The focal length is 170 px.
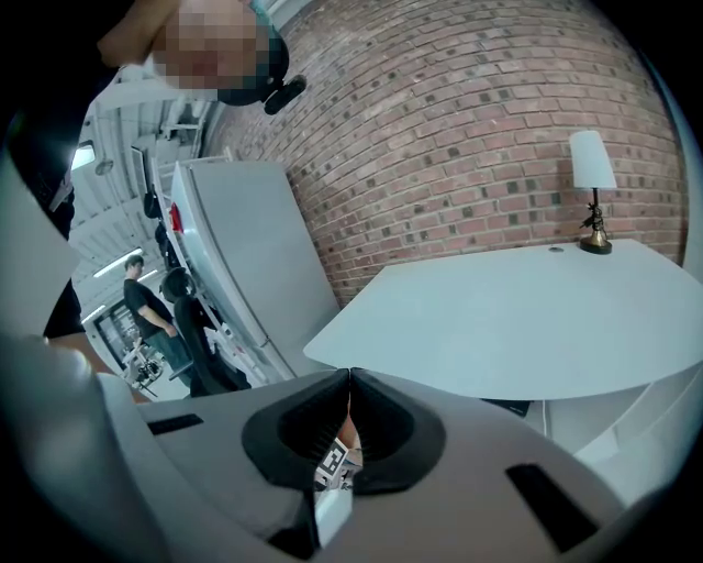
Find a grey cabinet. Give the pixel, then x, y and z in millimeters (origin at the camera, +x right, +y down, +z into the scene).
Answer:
(247, 254), at (-446, -119, 630)

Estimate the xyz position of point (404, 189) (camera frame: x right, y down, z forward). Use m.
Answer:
(0.220, -0.395, 0.634)

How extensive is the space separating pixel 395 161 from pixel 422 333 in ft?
2.195

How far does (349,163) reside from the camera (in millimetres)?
683

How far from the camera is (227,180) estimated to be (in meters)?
0.551

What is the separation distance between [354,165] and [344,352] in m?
0.775

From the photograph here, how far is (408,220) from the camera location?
27.23 inches

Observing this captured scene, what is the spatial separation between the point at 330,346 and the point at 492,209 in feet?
2.472

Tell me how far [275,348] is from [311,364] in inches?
9.80

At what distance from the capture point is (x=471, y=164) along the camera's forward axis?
18.15 inches

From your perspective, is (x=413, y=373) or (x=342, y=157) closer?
(x=413, y=373)

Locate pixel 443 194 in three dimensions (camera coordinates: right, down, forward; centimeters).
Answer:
(36.0, -35.4, 56.9)

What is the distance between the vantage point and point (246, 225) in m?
0.630

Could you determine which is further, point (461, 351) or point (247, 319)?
point (247, 319)

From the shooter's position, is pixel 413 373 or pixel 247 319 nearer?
pixel 413 373

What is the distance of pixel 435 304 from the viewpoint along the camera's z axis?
42.6cm

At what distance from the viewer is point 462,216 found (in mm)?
568

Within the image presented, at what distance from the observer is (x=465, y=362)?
244 mm

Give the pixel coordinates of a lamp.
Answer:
[593, 175]
